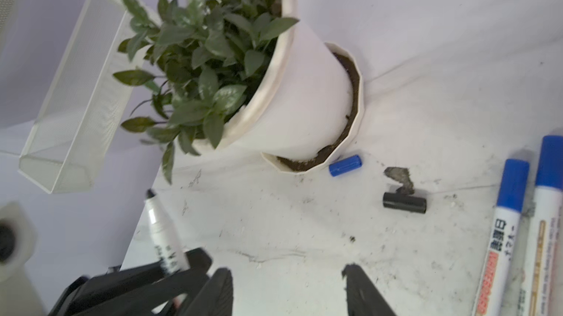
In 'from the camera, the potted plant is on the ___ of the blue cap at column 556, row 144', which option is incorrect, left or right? right
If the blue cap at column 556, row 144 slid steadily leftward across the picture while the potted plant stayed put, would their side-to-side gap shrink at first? yes
